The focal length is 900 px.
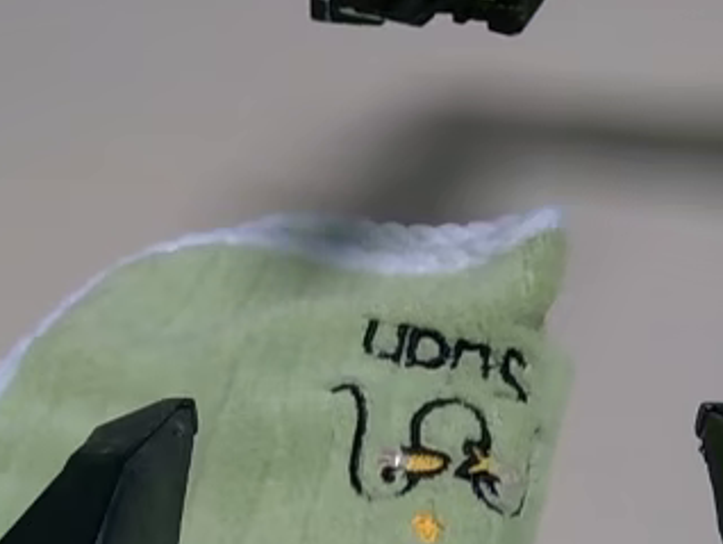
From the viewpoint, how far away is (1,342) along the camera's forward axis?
0.289 meters

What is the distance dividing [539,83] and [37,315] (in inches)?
10.09

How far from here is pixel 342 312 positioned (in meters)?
0.265

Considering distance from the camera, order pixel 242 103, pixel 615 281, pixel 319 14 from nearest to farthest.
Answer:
pixel 319 14 < pixel 615 281 < pixel 242 103

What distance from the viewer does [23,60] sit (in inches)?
18.68

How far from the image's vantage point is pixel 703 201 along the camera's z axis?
0.346 meters

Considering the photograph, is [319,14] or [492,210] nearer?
[319,14]

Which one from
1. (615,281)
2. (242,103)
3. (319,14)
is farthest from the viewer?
(242,103)

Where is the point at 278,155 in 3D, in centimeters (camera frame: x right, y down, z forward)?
(-3.5, -4.8, 38.4)

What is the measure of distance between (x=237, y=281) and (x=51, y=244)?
3.84 inches

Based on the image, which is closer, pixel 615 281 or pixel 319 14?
pixel 319 14

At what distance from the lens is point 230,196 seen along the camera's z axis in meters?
0.358

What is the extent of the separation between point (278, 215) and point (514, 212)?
3.55 inches

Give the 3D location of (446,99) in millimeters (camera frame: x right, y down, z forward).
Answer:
(39, -79, 423)

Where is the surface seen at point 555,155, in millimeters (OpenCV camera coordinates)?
(80, -47, 377)

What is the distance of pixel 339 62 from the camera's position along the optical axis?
460mm

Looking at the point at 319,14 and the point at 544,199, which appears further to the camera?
the point at 544,199

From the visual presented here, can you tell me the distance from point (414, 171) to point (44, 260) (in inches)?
5.85

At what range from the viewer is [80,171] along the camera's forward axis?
1.236 feet

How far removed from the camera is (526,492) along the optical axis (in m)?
0.234

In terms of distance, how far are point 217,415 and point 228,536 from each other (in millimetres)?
38

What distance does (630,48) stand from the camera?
460 mm

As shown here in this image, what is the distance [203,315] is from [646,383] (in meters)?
0.134
